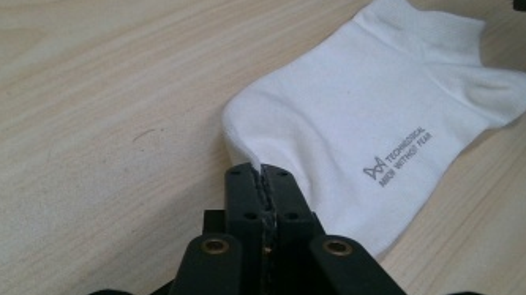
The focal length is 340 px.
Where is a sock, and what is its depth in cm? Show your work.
Pixel: (364, 117)
Endpoints: (315, 49), (441, 174)
Apparent size = √((441 − 315)² + (174 − 49)²) = 177 px
Physical size ≈ 8.0 cm
Distance from the camera = focal length × physical size / apparent size = 340 × 8.0 / 177 = 15.4 cm
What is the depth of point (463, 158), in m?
0.16
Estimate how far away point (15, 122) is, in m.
0.12
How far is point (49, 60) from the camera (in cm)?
13.1
